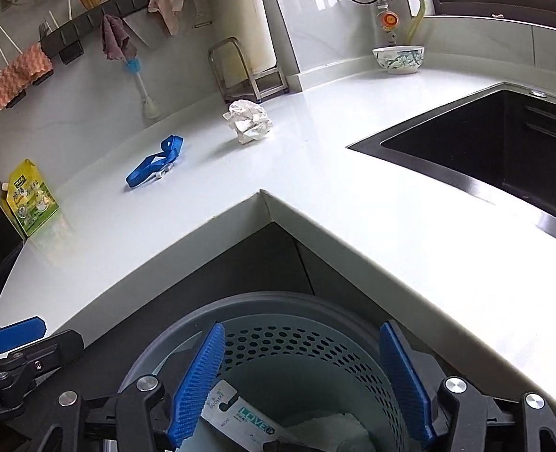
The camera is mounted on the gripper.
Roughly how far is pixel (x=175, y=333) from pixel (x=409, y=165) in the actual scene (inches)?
10.1 in
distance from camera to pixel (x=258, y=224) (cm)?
27.2 cm
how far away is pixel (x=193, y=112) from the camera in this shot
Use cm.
73.0 cm
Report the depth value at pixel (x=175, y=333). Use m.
0.247 m
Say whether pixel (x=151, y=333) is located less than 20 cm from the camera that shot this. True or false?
false
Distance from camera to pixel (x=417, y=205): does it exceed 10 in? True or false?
false
